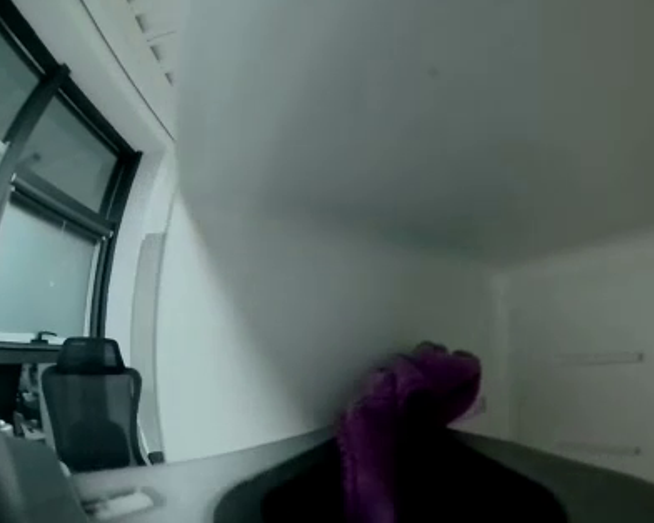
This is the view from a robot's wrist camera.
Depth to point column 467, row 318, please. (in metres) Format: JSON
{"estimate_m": 0.143}
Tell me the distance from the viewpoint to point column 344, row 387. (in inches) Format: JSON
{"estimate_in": 4.1}
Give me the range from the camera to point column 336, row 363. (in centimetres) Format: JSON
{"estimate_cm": 10.4}
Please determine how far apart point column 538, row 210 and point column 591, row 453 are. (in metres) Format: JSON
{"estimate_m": 0.157}
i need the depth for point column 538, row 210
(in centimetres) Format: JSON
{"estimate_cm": 8.5}
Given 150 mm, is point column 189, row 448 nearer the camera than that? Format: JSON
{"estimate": true}
